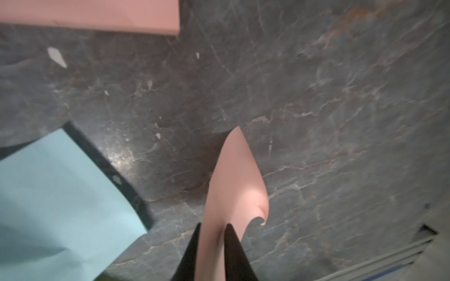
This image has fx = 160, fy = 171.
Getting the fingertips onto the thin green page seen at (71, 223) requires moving 7.7 cm left, 1.5 cm up and 0.7 cm back.
